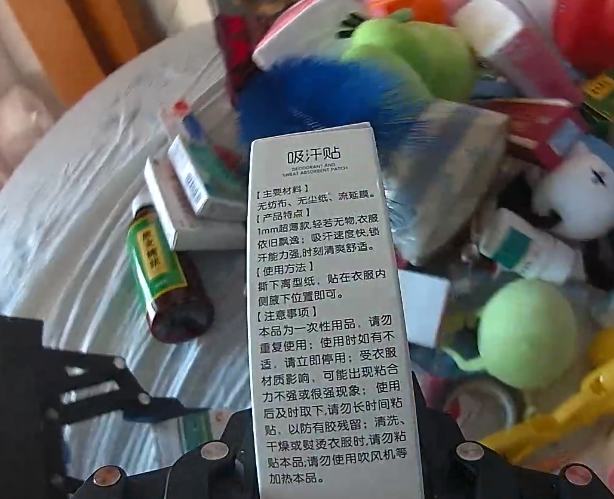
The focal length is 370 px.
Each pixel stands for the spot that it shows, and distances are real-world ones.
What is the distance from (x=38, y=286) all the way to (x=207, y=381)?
0.832ft

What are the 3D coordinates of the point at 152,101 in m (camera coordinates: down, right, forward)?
(-0.231, -0.241, 0.503)

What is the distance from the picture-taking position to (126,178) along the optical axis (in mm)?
389

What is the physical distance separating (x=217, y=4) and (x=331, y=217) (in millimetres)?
666

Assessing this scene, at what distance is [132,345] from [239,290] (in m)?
0.099

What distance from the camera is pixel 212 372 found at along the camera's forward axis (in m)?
0.236

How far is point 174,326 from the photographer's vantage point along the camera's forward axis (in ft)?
0.795

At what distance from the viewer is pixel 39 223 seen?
1.315 feet

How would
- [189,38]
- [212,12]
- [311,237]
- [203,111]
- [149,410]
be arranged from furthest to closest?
[189,38], [212,12], [203,111], [149,410], [311,237]

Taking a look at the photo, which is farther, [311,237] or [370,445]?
[311,237]

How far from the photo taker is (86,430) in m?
0.227

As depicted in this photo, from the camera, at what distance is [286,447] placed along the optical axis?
0.238ft

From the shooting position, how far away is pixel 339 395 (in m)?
0.076

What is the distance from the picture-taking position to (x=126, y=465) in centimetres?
20.7

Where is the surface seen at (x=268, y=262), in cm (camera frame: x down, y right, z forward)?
(0.3, -1.0, 9.1)

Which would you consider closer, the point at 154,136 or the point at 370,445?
the point at 370,445

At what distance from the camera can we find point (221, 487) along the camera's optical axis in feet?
0.229

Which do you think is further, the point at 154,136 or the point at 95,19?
the point at 95,19

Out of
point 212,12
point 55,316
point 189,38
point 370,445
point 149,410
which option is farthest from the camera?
point 189,38

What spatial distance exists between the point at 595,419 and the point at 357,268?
0.543ft

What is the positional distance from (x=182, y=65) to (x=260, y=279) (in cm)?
61.3

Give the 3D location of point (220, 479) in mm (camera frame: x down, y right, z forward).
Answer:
(52, -21, 72)

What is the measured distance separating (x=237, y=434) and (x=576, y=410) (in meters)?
0.160
